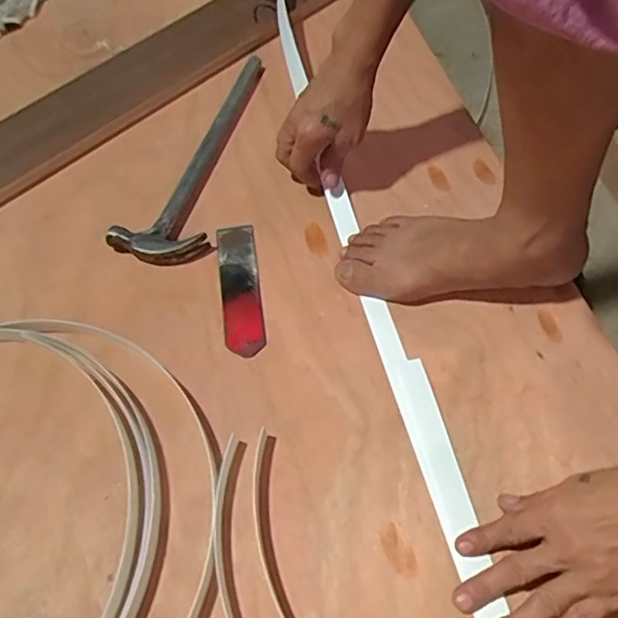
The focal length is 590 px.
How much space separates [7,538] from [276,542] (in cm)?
22.0

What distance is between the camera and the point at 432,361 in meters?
0.533

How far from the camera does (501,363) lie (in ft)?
1.744

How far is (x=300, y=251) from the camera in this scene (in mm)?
608

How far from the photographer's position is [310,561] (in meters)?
0.466

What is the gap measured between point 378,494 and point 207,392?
174 millimetres

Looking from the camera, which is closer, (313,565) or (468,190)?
(313,565)

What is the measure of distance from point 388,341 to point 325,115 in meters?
0.221

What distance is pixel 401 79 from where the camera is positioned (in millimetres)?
697

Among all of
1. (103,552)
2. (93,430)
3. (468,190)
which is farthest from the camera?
(468,190)

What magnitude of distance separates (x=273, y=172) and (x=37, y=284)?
27.7 centimetres

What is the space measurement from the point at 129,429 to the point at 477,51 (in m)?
1.165

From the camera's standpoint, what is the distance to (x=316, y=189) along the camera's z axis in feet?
2.103

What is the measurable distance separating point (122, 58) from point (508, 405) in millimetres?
581

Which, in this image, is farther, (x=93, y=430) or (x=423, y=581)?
(x=93, y=430)

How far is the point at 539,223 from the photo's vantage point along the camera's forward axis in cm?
46.8

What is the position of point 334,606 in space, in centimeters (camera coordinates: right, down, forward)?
(1.9, 22.4, 44.8)

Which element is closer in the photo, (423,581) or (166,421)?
(423,581)

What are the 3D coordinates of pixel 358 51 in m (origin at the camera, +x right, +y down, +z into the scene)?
(0.044, -0.231, 0.535)

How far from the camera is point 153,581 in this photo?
1.512 ft

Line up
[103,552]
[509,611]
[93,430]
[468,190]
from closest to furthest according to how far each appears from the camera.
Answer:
[509,611] → [103,552] → [93,430] → [468,190]

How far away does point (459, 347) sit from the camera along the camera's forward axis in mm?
540

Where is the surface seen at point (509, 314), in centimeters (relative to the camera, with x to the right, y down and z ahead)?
(18.6, 0.5, 55.3)
